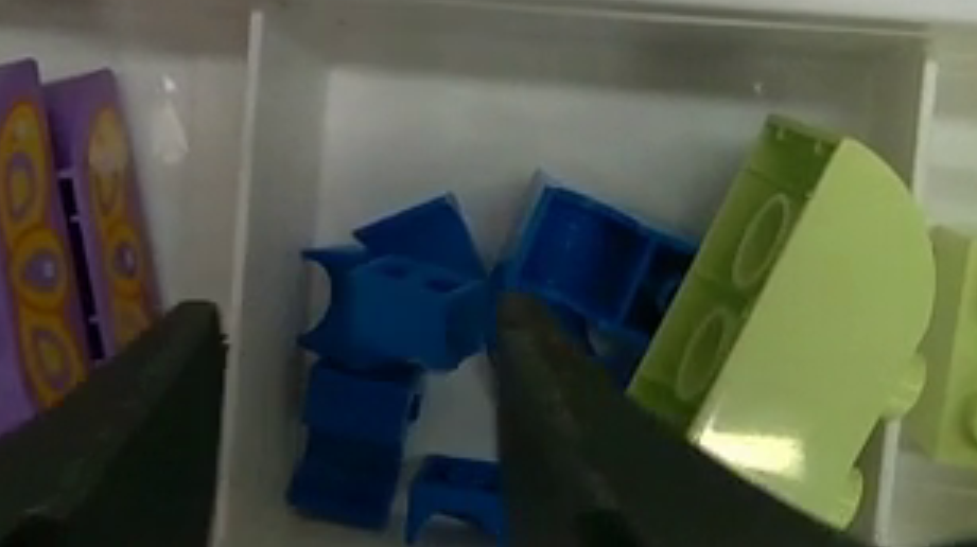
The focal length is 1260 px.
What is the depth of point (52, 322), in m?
0.185
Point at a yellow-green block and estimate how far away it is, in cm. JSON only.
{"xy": [781, 357], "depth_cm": 14.6}
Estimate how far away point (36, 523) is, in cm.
8.2
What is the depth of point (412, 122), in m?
0.206
